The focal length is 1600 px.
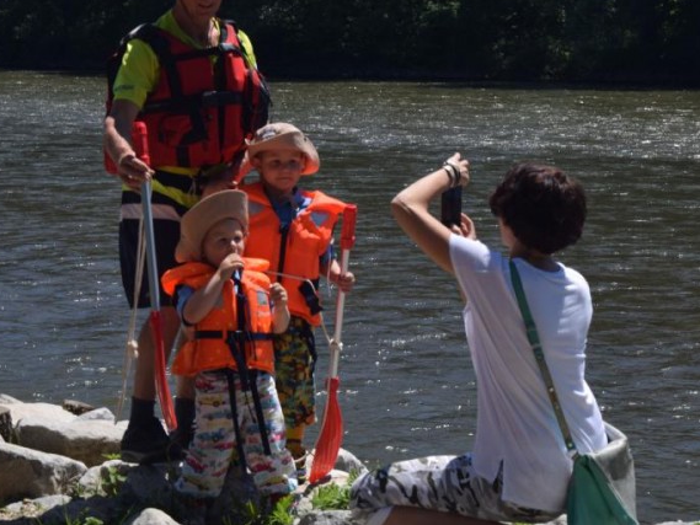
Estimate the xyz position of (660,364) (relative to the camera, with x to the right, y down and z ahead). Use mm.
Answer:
(1978, 651, 10258)

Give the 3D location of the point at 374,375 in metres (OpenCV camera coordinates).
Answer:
(0.15, 0.70, 9.86)

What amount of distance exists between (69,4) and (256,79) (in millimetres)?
54065

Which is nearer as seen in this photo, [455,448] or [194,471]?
[194,471]

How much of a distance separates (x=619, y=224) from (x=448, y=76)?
31.9 m

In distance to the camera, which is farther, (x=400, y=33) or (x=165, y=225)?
(x=400, y=33)

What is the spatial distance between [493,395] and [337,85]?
38844 mm

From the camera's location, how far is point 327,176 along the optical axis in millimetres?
20481

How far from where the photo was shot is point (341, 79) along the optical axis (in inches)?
1862

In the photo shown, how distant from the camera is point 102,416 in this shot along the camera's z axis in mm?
7989

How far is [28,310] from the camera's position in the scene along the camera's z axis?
11847 mm

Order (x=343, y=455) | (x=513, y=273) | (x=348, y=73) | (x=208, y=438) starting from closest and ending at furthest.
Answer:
(x=513, y=273), (x=208, y=438), (x=343, y=455), (x=348, y=73)

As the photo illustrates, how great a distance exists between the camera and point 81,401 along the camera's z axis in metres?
9.20

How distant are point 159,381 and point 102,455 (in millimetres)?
1227

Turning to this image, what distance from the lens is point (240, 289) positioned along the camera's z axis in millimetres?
5465

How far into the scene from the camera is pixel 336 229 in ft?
53.0

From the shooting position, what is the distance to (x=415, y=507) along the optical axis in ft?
15.5

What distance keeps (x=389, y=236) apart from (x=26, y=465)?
973cm

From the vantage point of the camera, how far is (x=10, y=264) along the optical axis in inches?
547

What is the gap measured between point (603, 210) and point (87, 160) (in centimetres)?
813

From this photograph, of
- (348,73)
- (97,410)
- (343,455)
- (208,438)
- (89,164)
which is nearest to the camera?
(208,438)

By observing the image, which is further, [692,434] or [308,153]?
[692,434]

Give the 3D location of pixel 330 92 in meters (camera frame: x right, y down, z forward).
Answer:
(-0.48, -4.15, 38.99)
